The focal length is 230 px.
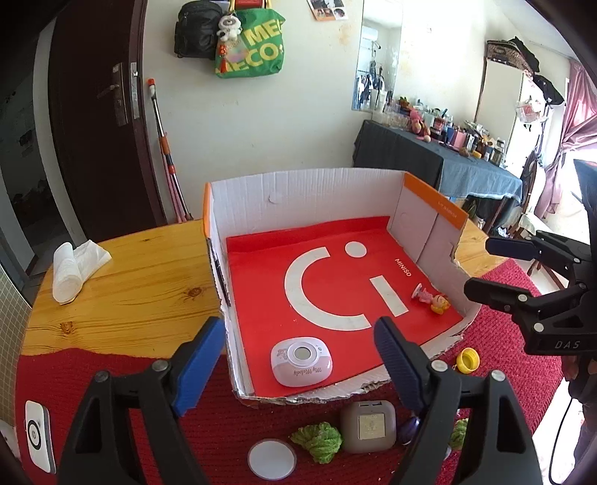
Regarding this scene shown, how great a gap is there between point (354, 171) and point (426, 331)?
22.1 cm

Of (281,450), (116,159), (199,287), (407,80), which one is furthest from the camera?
(407,80)

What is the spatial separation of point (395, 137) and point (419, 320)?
108.4 centimetres

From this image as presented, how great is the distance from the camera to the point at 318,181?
28.0 centimetres

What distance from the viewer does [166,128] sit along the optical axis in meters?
0.91

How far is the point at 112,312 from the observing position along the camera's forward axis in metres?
0.22

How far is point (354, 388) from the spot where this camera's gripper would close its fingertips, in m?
0.08

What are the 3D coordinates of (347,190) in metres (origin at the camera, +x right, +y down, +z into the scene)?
(0.067, -0.094, 0.300)

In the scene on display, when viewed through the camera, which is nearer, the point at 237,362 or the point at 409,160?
the point at 237,362

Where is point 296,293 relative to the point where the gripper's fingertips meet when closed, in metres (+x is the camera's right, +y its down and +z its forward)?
(-0.003, 0.005, 0.132)

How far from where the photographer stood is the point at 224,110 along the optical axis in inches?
37.98

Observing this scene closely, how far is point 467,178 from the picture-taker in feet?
2.79

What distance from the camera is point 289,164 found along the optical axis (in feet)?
4.29

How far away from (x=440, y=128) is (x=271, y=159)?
1102 mm

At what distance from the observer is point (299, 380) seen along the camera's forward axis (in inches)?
6.37

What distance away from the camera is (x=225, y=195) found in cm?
24.7

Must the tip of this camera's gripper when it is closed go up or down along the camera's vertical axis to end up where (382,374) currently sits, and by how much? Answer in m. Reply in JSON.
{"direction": "down", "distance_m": 0.063}

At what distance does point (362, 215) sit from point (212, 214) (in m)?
0.22

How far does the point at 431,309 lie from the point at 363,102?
136.5cm

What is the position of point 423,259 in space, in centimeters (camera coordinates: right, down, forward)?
(18.3, 0.1, 30.0)

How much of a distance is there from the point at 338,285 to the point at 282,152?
3.868 ft

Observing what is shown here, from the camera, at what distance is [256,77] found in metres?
0.88

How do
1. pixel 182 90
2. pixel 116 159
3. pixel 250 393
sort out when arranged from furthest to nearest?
1. pixel 182 90
2. pixel 116 159
3. pixel 250 393

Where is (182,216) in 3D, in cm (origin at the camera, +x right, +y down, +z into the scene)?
(-66.9, -24.2, 118.0)

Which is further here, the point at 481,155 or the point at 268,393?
the point at 481,155

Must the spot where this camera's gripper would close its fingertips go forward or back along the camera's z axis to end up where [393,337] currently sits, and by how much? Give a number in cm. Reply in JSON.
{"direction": "back", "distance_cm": 4.5}

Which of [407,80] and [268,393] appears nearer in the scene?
[268,393]
